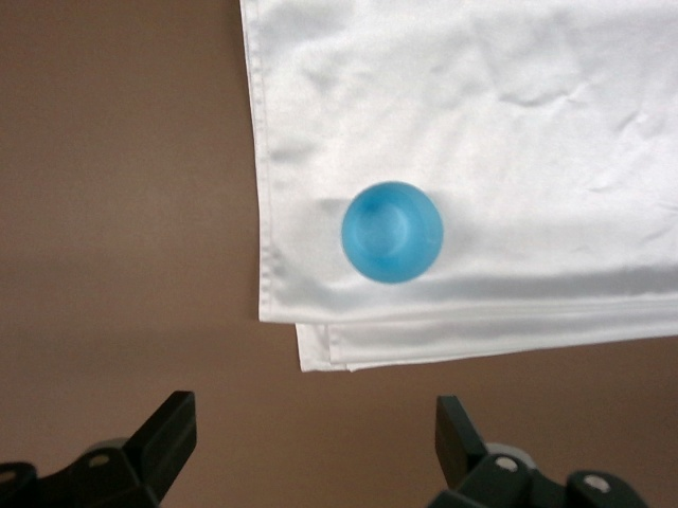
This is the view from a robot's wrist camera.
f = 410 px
- If the gripper moves 40 cm in the direction it points, is it still short of the blue cup near <392, 228>, or not?
- no
- Does the hand's line of travel pass the blue cup near <392, 228> at a distance of 5 cm or less?
- no
